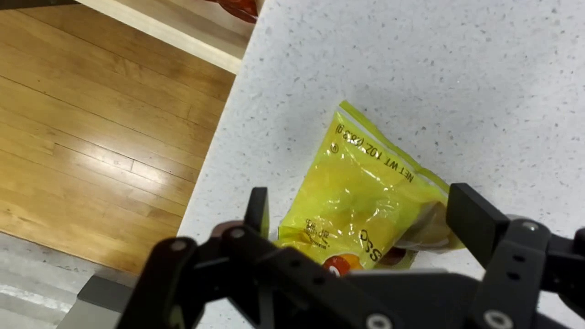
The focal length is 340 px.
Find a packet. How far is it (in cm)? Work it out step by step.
Pixel: (368, 195)
Opposite edges: (308, 171), (460, 246)
Span in pixels = sqrt((460 - 308)^2 + (246 - 171)^2) = 169 px
Actual span: about 10.1 cm
Depth = focal length * actual span / span in pixels = 340 * 10.1 / 169 = 20.3 cm
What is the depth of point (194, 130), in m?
1.287
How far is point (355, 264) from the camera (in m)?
0.198
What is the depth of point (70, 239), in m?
1.557
